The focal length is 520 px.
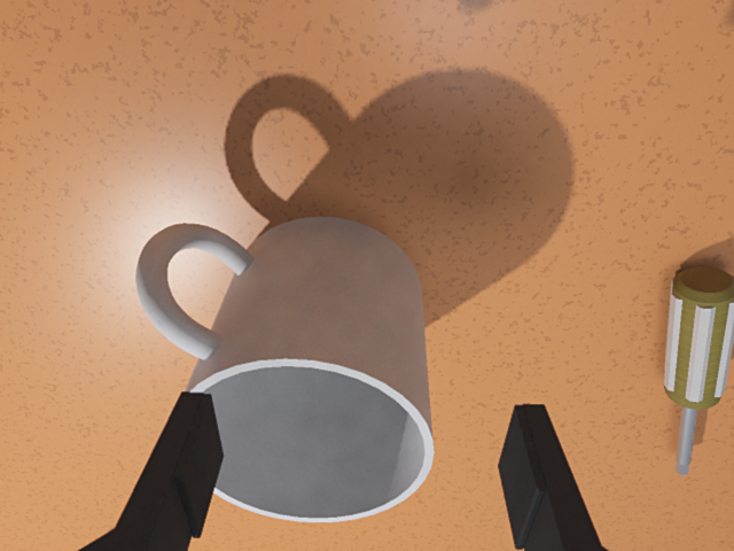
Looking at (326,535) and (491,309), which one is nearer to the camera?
(491,309)

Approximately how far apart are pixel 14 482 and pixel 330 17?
14.50 inches

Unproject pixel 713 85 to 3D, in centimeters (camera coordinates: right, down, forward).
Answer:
(12.5, -6.8, 18.9)

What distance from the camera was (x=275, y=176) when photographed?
217mm

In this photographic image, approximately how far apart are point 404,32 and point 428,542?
34.3 centimetres

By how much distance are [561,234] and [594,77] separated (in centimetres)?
6.6

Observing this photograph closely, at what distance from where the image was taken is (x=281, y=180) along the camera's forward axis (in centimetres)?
21.8

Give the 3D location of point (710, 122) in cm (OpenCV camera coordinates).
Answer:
(12.9, -5.7, 19.7)

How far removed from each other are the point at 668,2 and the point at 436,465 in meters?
0.265

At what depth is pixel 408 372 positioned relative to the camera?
0.177m

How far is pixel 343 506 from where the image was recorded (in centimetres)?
21.0

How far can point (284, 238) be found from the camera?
21.7cm

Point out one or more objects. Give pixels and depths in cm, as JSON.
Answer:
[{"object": "mug", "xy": [315, 320], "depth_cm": 17.1}, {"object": "screwdriver", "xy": [697, 348], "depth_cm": 22.9}]

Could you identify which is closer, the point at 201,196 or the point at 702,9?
the point at 702,9

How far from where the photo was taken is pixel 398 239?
9.14 inches

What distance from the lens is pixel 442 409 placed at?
0.973 feet

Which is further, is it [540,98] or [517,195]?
[517,195]

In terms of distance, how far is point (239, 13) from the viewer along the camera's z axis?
0.181 metres
